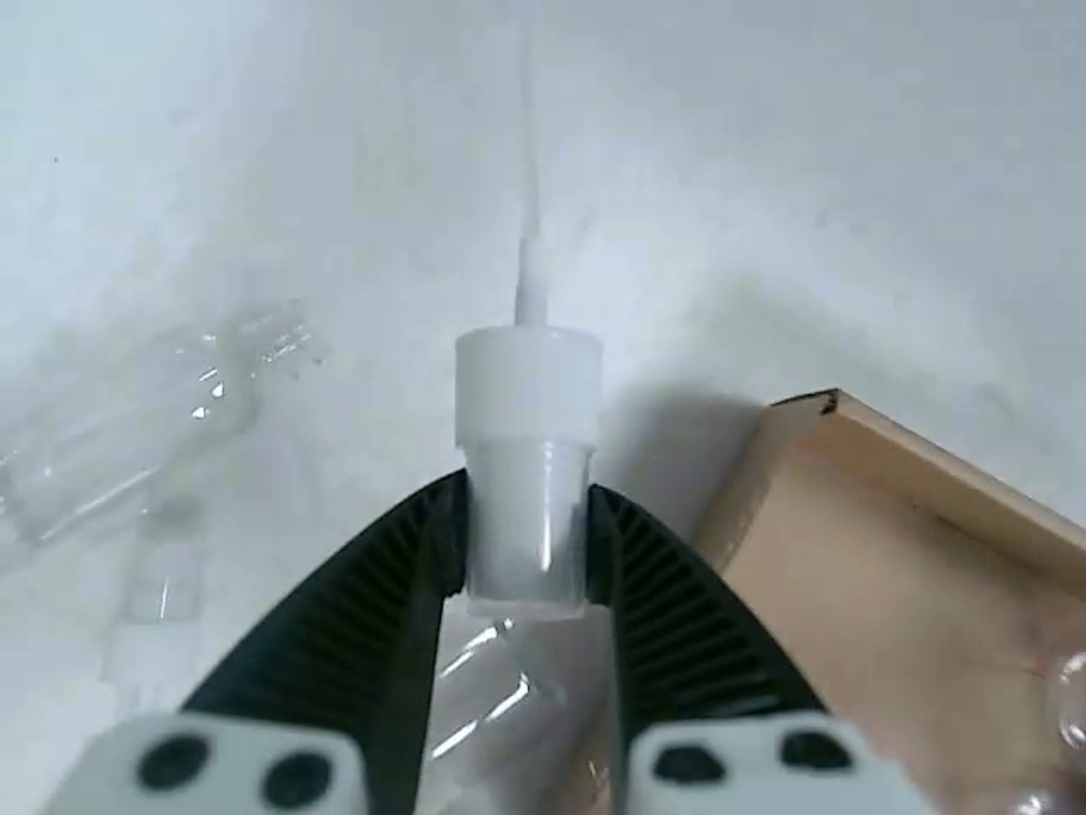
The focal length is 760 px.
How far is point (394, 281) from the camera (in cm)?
22.6
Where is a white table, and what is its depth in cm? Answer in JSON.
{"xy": [849, 170], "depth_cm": 22.8}
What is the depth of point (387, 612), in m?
0.102
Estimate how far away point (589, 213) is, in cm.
22.7
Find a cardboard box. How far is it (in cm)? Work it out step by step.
Pixel: (883, 511)
Opposite edges: (714, 500), (1049, 690)
Span in pixels = sqrt((1049 - 714)^2 + (690 - 500)^2) = 385 px
True span ≈ 11.2 cm
Depth = focal length * true span / span in pixels = 760 * 11.2 / 385 = 22.1 cm
